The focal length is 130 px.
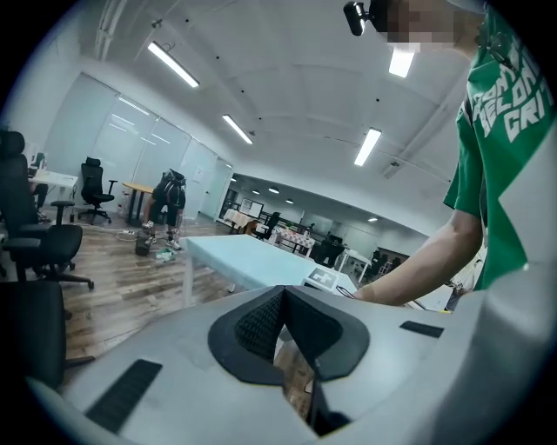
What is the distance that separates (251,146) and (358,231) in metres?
5.587

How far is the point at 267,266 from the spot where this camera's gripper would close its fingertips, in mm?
753

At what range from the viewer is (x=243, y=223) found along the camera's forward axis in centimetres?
363.7

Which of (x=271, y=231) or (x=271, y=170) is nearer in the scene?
(x=271, y=231)

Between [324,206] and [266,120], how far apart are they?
12.469 ft

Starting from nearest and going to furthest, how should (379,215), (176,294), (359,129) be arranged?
(176,294)
(359,129)
(379,215)

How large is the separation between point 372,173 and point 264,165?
3654 millimetres

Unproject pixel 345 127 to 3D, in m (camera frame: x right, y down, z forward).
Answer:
(1.602, -2.337, 2.612)

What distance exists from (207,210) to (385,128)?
627.8cm

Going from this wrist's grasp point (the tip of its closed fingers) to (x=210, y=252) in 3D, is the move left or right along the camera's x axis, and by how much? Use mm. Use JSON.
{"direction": "left", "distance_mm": 413}

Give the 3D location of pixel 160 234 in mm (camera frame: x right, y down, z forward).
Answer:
(-2306, 227, 2015)

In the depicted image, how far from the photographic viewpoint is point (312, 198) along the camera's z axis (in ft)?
17.521

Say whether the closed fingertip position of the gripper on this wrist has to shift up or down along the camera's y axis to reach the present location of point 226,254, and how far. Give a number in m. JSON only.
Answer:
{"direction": "down", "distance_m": 0.143}

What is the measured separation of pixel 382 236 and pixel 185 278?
21.297 ft

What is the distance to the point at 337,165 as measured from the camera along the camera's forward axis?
382.1 centimetres

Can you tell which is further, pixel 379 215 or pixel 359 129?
pixel 379 215

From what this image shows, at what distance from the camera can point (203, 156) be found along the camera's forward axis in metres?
3.472

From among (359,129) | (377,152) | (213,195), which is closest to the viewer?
(359,129)

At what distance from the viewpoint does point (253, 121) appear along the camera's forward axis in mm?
3387

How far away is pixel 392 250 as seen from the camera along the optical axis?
467.5cm

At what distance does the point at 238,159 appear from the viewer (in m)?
4.887

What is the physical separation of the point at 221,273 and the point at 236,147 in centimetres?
522.0

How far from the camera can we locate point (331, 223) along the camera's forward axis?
17.443 ft

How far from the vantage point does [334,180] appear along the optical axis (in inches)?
151.81

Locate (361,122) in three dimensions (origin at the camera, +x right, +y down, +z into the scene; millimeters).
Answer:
(1822, -2244, 2257)

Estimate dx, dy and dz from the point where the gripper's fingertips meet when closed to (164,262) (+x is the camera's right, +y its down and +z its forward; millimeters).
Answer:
(-1533, 479, 1246)

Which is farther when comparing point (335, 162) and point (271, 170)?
point (271, 170)
